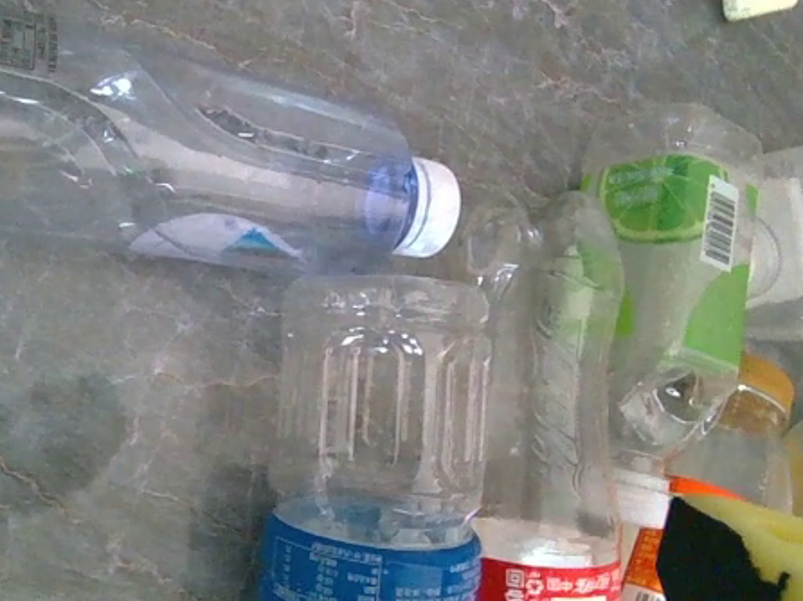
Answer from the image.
How much more must the gripper move forward for its fingers to be level with the red-label bottle at pixel (553, 596)? Answer: ~7.8 cm
How much more must the gripper move forward for its fingers to be level with the blue-label bottle at pixel (373, 560)? Answer: ~6.3 cm
Which horizontal and vertical shift centers the end effector on the blue-label bottle at pixel (373, 560)? Answer: right: 1.7 cm, down: 7.4 cm
Up-down offset from the TCP line to the red-label bottle at pixel (553, 596), per the wrist camera? Answer: down: 10.6 cm
How far do I shift left or right to line up with the red-label bottle at pixel (553, 596)? Answer: right: 7.3 cm
